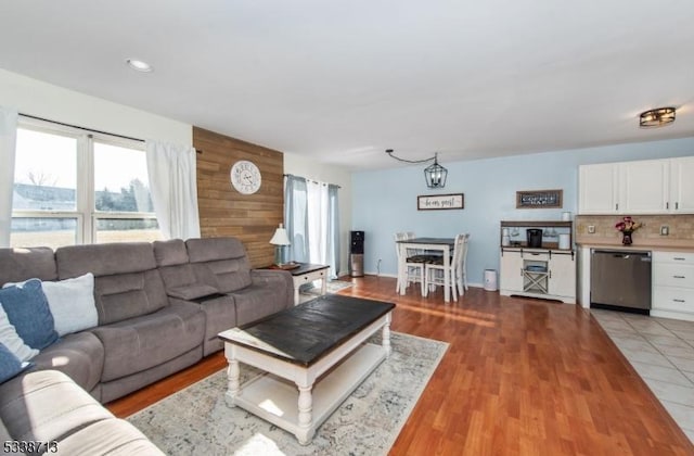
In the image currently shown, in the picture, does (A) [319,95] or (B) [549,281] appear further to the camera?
(B) [549,281]

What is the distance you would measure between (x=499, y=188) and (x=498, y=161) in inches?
18.7

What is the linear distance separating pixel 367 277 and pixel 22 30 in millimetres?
5442

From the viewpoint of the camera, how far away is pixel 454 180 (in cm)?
550

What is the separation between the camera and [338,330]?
201 cm

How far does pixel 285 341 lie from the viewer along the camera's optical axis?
6.02 feet

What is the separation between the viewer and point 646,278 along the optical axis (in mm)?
3637

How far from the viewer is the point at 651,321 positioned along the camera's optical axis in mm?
3465

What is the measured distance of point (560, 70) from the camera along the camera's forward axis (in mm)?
2148

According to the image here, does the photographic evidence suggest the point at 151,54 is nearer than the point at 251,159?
Yes

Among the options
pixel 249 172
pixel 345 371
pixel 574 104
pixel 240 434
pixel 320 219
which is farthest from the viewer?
pixel 320 219

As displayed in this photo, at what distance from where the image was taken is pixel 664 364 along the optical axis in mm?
2467

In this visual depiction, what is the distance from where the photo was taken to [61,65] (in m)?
2.12

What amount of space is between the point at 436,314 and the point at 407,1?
331cm

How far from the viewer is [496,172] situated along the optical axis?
5148 millimetres

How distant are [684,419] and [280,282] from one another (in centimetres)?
331

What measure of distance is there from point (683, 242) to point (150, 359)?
6182mm

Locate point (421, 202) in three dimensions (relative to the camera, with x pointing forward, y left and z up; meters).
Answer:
(5.86, -1.48, 0.51)

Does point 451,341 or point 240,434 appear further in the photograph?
point 451,341

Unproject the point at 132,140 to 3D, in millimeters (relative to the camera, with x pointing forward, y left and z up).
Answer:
(2941, 2149, 876)

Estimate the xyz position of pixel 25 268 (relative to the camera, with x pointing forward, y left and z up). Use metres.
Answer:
(2.01, 2.20, -0.28)

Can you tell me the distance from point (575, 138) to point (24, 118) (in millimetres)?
5830

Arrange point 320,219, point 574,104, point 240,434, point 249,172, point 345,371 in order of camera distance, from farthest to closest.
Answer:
point 320,219
point 249,172
point 574,104
point 345,371
point 240,434
